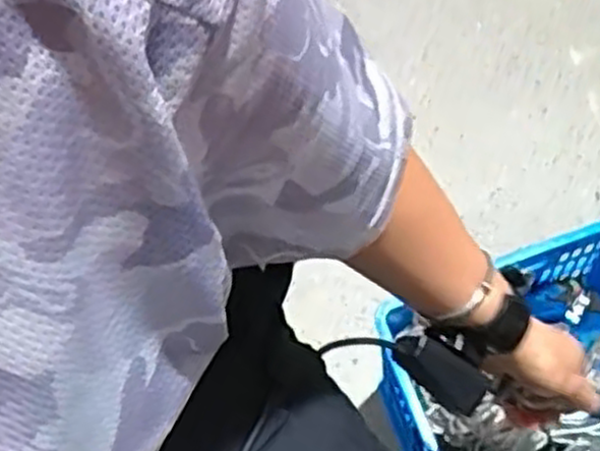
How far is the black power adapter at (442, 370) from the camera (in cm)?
52.9
